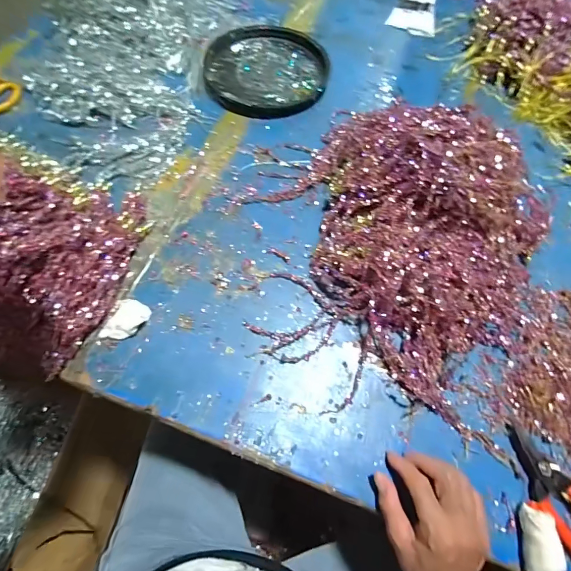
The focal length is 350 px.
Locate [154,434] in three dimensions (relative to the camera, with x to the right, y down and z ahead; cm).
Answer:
(-21.0, 24.0, 56.8)

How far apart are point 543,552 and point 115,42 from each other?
86.6 cm

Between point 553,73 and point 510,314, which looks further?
point 553,73

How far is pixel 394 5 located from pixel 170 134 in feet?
1.89

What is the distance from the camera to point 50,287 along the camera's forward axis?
0.38 meters

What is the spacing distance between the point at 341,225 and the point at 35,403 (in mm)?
946

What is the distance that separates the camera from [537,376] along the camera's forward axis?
1.315 feet

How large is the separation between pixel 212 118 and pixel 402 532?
0.60 m

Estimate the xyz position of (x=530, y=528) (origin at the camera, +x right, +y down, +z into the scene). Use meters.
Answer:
(0.230, 0.228, 0.331)

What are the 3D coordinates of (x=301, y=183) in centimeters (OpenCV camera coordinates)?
(2.3, -15.0, 52.1)

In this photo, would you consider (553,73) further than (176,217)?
Yes

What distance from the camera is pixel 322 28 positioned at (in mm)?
703

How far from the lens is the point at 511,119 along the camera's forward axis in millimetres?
600

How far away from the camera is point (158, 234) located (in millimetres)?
480

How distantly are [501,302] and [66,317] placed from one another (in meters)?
0.50

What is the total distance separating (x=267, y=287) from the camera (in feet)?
1.49

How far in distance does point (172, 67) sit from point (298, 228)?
1.311 ft

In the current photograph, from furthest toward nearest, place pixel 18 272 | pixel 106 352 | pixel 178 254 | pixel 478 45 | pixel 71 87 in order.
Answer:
pixel 478 45, pixel 71 87, pixel 178 254, pixel 106 352, pixel 18 272

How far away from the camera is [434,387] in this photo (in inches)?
15.53

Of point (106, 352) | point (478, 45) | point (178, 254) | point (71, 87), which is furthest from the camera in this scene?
point (478, 45)

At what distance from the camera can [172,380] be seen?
39.5 cm

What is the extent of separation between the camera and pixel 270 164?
541 millimetres

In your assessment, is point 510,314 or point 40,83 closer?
point 510,314
